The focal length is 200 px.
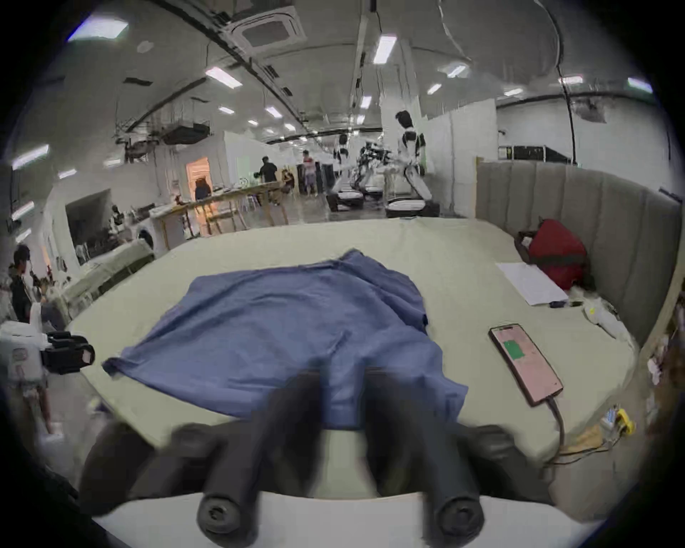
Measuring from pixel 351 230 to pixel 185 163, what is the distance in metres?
8.479

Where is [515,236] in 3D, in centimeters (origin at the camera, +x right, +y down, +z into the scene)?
(74.3, -16.5, 65.4)

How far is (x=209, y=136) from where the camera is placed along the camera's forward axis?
5.031 meters

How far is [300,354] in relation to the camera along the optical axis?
295mm

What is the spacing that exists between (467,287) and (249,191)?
1.970m

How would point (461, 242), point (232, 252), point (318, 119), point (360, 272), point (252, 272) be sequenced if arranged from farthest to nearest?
point (318, 119) > point (232, 252) > point (461, 242) > point (252, 272) > point (360, 272)

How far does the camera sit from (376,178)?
15.045ft

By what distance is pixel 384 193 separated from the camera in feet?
14.737

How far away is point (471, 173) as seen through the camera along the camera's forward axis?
2.272 metres

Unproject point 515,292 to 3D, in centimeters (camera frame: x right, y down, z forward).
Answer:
(41.6, 4.3, 37.0)

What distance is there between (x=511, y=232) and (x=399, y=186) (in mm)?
4664

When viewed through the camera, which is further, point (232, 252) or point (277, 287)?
point (232, 252)

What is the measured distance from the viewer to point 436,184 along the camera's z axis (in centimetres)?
327.8

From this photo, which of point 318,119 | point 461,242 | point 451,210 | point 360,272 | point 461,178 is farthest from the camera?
point 318,119

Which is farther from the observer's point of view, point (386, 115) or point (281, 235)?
point (386, 115)

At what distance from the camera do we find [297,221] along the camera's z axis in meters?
3.677

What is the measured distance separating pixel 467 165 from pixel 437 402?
3.224 meters

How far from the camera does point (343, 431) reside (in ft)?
0.624

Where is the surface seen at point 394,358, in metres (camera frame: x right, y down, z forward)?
(0.073, 0.119, 0.267)

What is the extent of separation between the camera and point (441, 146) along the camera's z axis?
109.56 inches

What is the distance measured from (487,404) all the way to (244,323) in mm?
432

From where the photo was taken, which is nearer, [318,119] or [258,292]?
[258,292]

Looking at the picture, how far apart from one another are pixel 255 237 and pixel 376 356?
92.9cm
